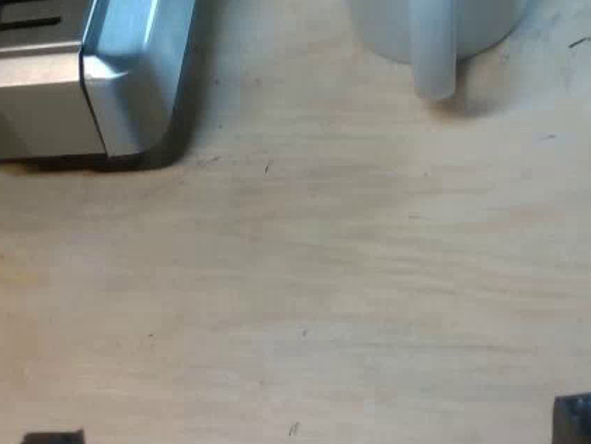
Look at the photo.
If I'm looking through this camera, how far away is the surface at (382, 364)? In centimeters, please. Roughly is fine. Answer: It's about 30 cm away.
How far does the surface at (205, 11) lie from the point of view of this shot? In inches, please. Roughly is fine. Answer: Estimated at 17 in.
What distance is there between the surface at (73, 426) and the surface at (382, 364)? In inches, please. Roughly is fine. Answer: Approximately 5 in.
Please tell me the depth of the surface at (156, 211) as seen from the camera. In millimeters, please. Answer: 362 mm from the camera.
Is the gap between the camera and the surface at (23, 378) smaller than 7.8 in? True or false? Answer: False
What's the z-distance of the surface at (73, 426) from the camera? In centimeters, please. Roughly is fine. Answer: Approximately 31 cm.
